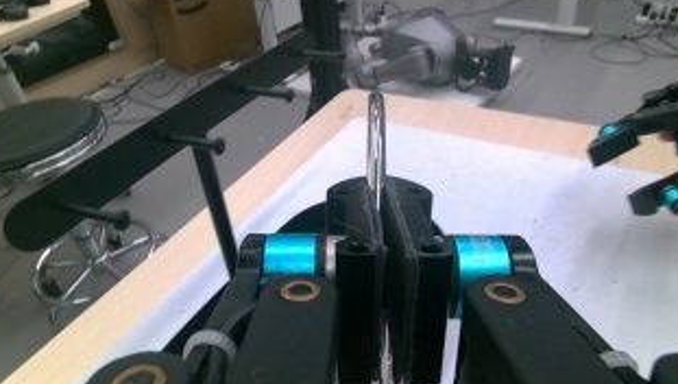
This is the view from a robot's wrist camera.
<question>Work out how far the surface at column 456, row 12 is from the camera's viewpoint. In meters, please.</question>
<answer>2.878 meters.</answer>
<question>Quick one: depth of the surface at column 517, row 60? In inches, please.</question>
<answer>88.3 inches.</answer>
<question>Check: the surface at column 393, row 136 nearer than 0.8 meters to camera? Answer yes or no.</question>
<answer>Yes.</answer>
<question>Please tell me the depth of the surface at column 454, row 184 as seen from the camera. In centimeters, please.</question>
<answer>50.1 centimeters.</answer>
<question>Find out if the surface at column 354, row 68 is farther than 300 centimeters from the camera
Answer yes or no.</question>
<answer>No.</answer>
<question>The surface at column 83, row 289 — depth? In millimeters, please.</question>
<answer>1233 millimeters.</answer>
